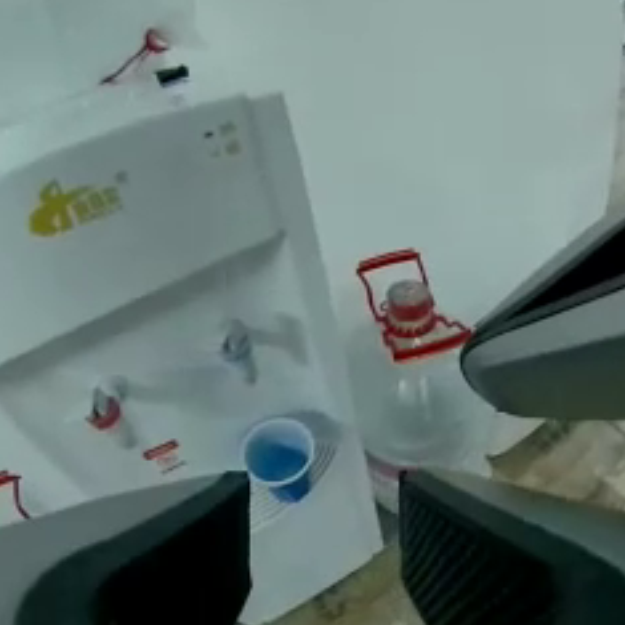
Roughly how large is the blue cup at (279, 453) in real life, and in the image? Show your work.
Actual size: about 8.0 cm
Opposite edges: (279, 418), (279, 498)
Size in the image = 498 - 418 = 80 px
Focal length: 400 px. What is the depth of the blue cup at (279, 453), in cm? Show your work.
Distance from the camera = focal length * actual size / size in the image = 400 * 8.0 / 80 = 40.0 cm
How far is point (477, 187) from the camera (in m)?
0.78
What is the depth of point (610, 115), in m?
0.98
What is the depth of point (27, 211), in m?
0.19
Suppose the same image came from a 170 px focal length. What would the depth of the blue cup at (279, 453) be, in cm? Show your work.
Distance from the camera = focal length * actual size / size in the image = 170 * 8.0 / 80 = 17.0 cm
